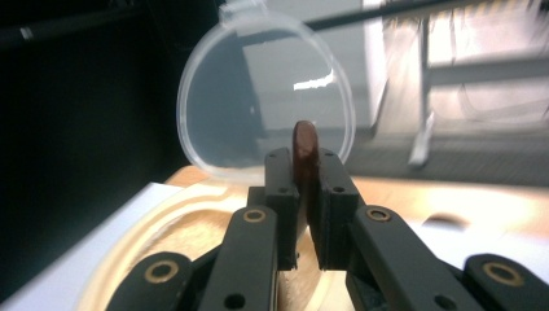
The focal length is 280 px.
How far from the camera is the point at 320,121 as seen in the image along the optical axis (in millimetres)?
197

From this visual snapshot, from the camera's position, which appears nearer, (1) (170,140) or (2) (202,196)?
(2) (202,196)

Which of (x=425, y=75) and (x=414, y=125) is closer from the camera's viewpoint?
(x=425, y=75)

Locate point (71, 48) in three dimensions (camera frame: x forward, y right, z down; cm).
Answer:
(103.3, -74.8, -39.4)

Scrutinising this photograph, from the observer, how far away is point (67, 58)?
3.362ft

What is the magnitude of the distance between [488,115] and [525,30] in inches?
24.04

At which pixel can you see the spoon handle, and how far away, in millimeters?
[306, 156], 89 millimeters

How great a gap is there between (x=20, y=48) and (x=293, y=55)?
1.12 metres

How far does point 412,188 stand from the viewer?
17.00 inches

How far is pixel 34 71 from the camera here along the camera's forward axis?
0.94m

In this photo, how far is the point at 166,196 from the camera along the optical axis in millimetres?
556

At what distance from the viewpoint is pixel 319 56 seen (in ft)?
0.61

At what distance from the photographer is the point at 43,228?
97.8cm

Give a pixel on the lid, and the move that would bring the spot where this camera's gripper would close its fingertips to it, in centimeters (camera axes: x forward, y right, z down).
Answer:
[266,97], offset (10.7, -1.5, -5.1)

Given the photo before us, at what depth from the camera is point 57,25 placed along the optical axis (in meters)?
0.98

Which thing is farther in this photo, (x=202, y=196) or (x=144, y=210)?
(x=144, y=210)

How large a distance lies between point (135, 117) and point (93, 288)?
123.5 cm

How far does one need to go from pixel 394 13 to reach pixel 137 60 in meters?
1.07

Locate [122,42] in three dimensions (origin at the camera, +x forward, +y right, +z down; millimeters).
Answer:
(1199, -651, -485)
